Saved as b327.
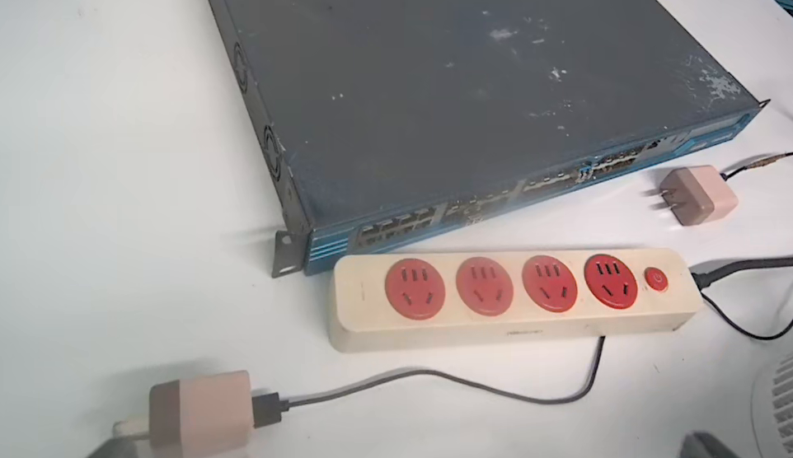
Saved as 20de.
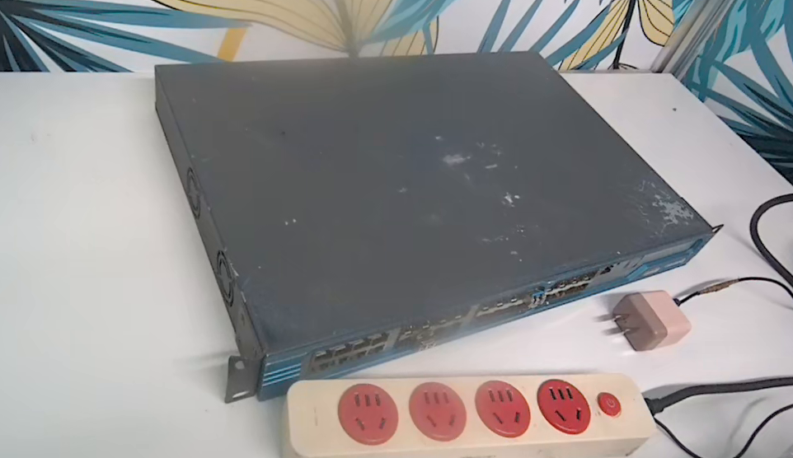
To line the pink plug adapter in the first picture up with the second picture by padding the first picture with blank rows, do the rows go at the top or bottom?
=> top
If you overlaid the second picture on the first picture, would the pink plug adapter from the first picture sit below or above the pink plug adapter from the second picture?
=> above
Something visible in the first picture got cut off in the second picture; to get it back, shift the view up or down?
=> down
